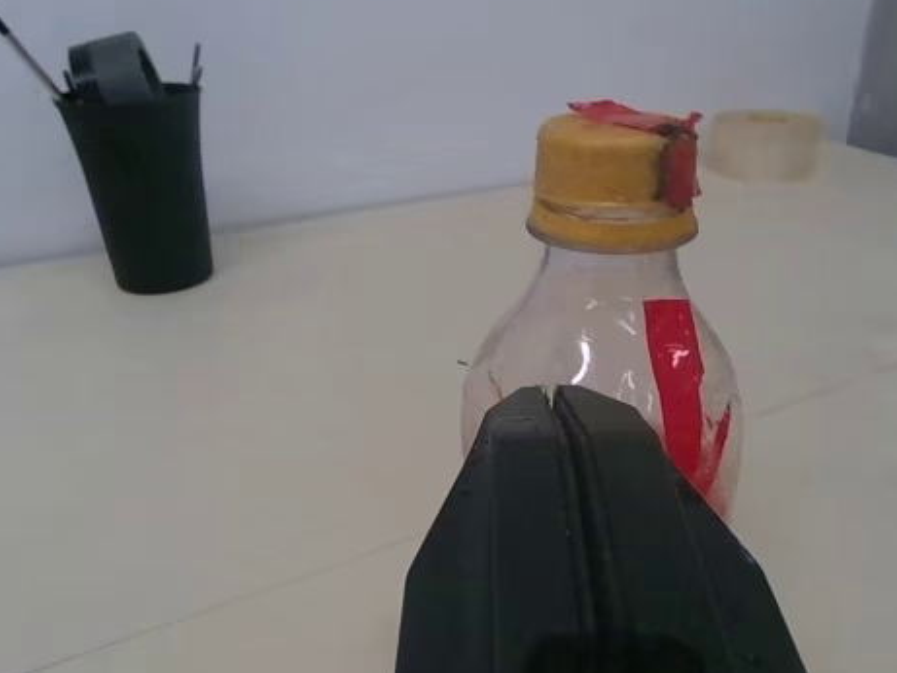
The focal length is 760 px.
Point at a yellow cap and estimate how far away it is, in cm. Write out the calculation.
Location: (598, 201)
Endpoints: (609, 251), (623, 127)
Span in pixels = √((623 − 609)² + (251 − 127)²) = 125 px
Physical span ≈ 2.0 cm
Distance = focal length × physical span ÷ span in pixels = 760 × 2.0 ÷ 125 = 12.2 cm
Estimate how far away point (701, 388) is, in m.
0.123
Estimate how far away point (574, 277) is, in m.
0.130
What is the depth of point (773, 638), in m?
0.060
